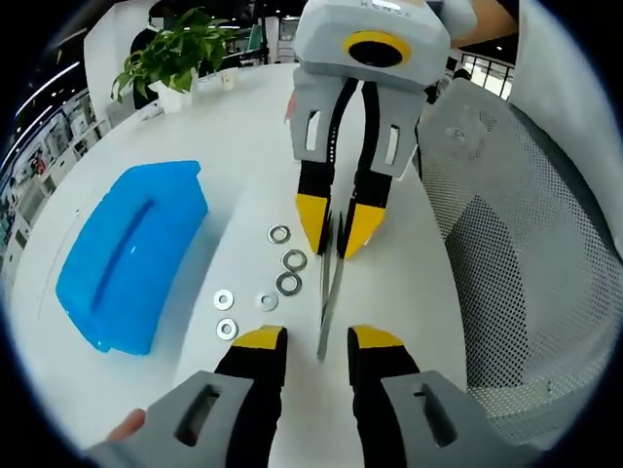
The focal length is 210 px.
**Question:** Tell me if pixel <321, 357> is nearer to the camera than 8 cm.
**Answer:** No.

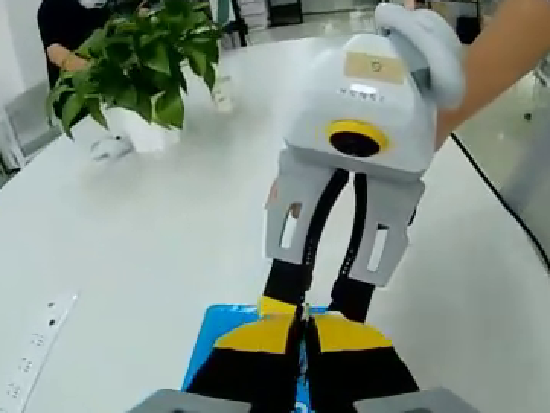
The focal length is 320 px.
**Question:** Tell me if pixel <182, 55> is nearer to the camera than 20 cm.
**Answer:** No.

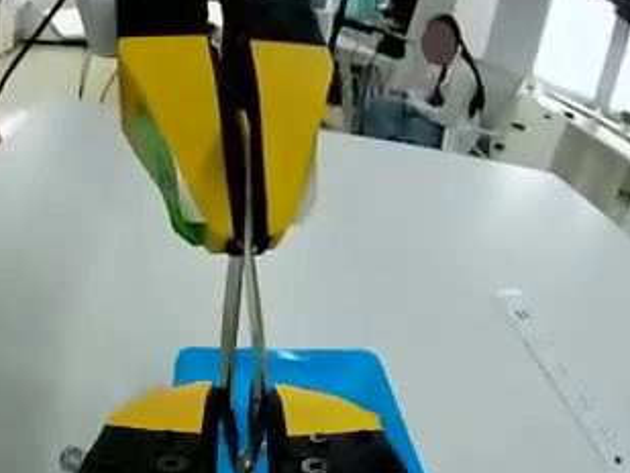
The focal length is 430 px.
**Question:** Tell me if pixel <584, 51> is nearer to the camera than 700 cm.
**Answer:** Yes.

